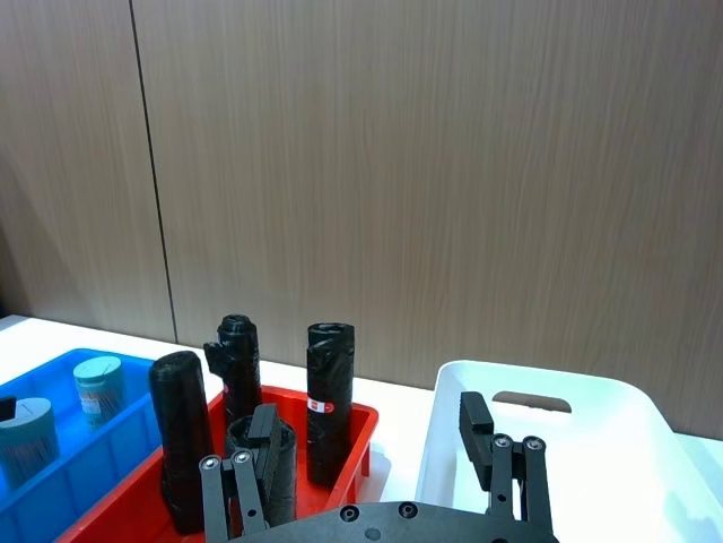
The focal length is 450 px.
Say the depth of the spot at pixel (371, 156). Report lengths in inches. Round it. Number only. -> 22
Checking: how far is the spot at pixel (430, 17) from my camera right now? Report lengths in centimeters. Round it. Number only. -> 47
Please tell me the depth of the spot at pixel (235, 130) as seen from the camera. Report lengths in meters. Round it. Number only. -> 0.60
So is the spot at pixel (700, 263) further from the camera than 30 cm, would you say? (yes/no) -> yes
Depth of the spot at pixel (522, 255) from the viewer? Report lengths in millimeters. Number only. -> 531
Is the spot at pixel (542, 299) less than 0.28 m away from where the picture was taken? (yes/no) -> no
